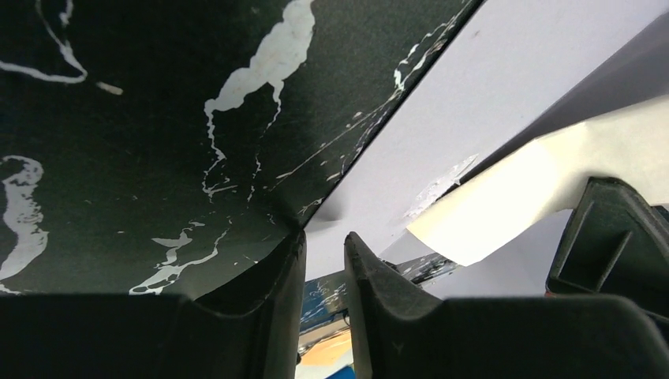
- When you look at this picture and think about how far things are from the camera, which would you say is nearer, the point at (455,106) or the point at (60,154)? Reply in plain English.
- That would be the point at (60,154).
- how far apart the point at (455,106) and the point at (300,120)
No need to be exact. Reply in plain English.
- About 6 centimeters, straight-line.
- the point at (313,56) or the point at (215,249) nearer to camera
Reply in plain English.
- Going with the point at (313,56).
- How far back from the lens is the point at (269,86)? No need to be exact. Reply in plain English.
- Roughly 7 centimeters.
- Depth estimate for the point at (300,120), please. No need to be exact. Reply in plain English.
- Depth: 8 centimeters.
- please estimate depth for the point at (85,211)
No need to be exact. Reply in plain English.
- I'd say 8 centimeters.
